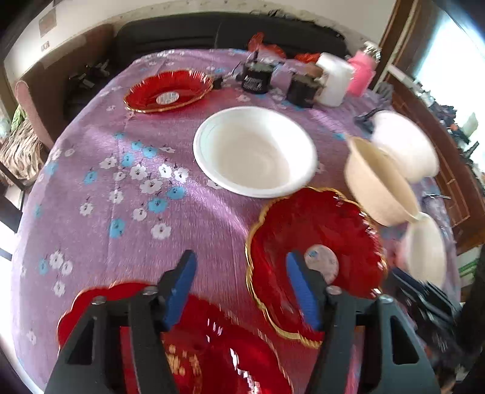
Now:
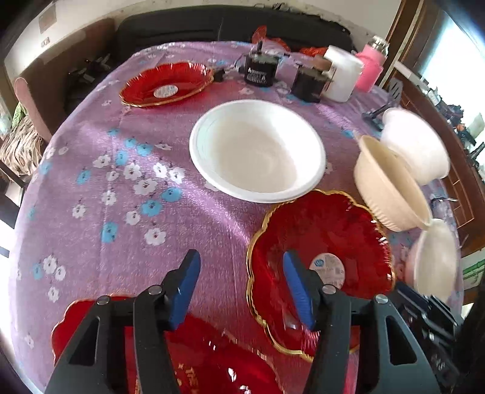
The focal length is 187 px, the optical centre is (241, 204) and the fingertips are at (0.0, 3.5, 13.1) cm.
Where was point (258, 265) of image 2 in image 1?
[256, 255]
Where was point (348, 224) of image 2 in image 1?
[339, 219]
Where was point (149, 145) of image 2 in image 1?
[154, 148]
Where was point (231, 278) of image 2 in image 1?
[232, 267]
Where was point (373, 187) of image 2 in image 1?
[363, 185]
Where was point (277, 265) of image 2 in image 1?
[274, 255]
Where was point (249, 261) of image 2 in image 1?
[248, 251]
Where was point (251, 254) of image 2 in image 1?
[249, 245]
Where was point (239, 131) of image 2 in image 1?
[237, 135]
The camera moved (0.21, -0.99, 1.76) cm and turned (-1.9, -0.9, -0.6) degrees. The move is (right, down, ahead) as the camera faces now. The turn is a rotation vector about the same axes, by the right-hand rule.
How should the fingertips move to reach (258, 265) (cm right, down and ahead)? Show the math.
Same point in image 1: (256, 255)
Lens distortion: too large to triangulate
Depth by eye ≈ 14.0 cm
Right of the camera ≈ 1.3 cm
Down from the camera ≈ 4.8 cm
From the fingertips = (right, down, depth) − fingertips = (1.3, 4.8, 14.0) − (0.0, 3.5, 13.1) = (1.3, 1.3, 0.9) cm
Between the fingers? maybe
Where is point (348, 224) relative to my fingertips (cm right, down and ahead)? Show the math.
Same point in image 1: (339, 219)
Lens distortion: too large to triangulate
Depth by eye ≈ 18.0 cm
Right of the camera ≈ 11.7 cm
Down from the camera ≈ 2.2 cm
From the fingertips = (right, down, depth) − fingertips = (11.7, 2.2, 18.0) − (0.0, 3.5, 13.1) = (11.7, -1.3, 4.9) cm
Between the fingers? no
